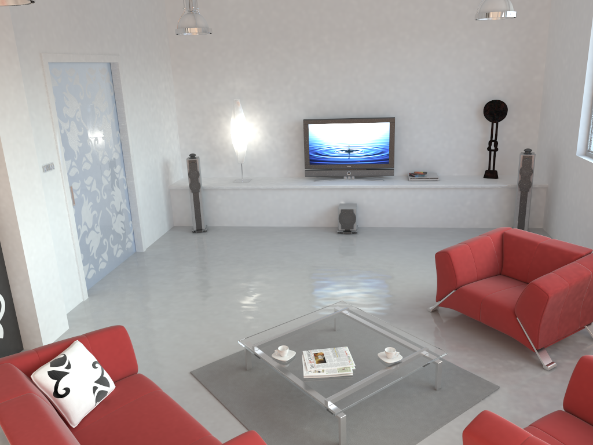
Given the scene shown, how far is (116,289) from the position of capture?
5827 millimetres

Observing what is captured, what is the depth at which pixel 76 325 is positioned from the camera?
5.02 m

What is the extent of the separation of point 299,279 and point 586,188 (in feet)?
11.2

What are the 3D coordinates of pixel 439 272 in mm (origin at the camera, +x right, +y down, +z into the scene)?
(1331, 465, 4769)

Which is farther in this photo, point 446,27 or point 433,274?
point 446,27

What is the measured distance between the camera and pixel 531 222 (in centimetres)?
732

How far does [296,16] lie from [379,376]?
574 cm

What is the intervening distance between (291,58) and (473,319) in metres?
4.75

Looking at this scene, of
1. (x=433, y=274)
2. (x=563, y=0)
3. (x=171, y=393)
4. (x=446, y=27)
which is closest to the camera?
(x=171, y=393)

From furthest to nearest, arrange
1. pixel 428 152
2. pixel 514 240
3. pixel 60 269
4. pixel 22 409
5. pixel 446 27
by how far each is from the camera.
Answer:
pixel 428 152, pixel 446 27, pixel 60 269, pixel 514 240, pixel 22 409

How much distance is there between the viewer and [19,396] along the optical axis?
2720 mm

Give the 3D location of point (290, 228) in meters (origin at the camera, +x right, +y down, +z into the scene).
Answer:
(-0.08, 0.08, 7.78)

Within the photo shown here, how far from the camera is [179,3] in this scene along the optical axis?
25.2 feet

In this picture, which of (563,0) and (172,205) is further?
(172,205)

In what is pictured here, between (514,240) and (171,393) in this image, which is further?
(514,240)

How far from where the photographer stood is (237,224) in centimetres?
796

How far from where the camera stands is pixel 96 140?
5.99 m

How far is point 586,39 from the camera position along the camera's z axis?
5.83 meters

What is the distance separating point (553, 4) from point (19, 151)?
677 cm

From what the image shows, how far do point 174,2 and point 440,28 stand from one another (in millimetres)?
3947

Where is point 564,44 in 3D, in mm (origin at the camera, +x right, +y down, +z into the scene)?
(3398, -2259, 6516)

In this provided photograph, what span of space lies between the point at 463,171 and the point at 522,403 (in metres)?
4.77

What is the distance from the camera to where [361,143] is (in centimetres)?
768
